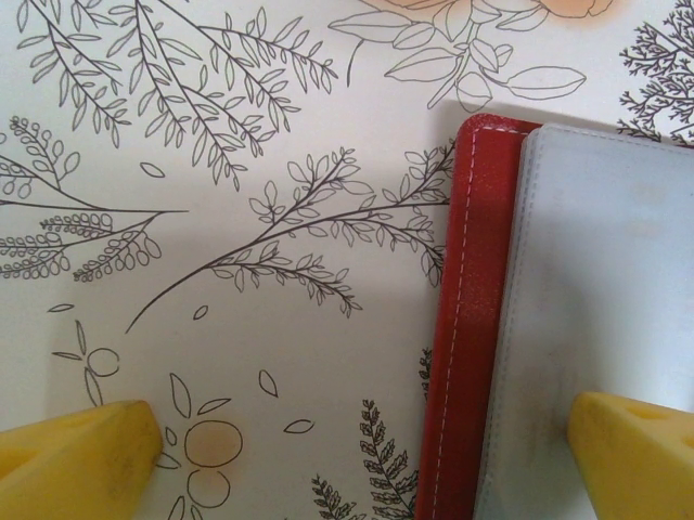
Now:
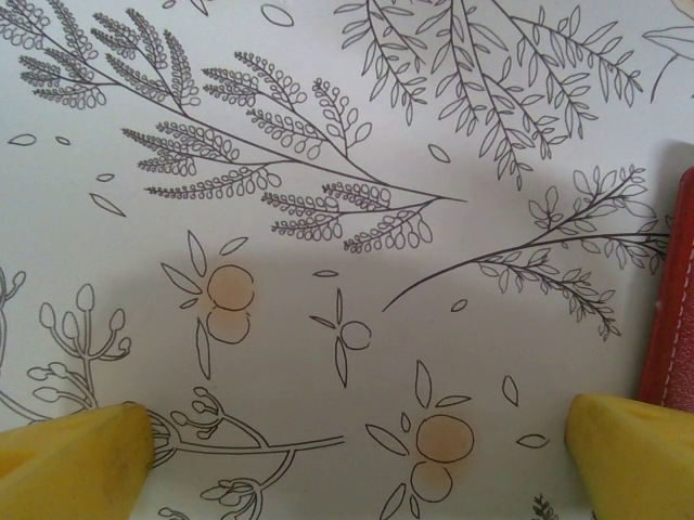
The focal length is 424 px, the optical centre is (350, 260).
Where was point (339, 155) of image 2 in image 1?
[52, 189]
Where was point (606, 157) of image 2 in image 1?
[316, 144]
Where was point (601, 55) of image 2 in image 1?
[292, 50]
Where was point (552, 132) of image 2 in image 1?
[259, 130]
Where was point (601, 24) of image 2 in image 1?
[287, 21]
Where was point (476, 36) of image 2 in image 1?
[168, 50]
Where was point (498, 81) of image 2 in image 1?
[197, 90]
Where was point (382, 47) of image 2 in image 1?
[75, 75]
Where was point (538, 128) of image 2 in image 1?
[245, 128]
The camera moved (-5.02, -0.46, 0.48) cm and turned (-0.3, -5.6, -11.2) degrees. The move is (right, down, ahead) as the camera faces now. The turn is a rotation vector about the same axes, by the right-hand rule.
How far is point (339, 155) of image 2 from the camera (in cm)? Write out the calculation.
Same point in image 1: (52, 189)
Lens distortion: small
Corrected for the turn = (52, 189) rotated by (0.3, 5.6, 11.2) degrees = (128, 141)
Disparity in x = 128 - 339 = -211 px
Pixels from centre = 128 - 350 = -222 px
Depth = (focal length * move right - pixels from centre * move ahead) / disparity = (424 * (-5.02) - (-222) * 0.48) / (-211) = (-2128.48 - (-106.56)) / (-211) = -2021.92 / (-211) = 9.6 cm
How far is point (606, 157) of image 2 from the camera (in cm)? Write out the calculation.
Same point in image 1: (316, 144)
Lens distortion: small
Corrected for the turn = (316, 144) rotated by (0.3, 5.6, 11.2) degrees = (381, 141)
Disparity in x = 381 - 606 = -225 px
Pixels from centre = 381 - 350 = 31 px
Depth = (focal length * move right - pixels from centre * move ahead) / disparity = (424 * (-5.02) - 31 * 0.48) / (-225) = (-2128.48 - 14.88) / (-225) = -2143.36 / (-225) = 9.5 cm
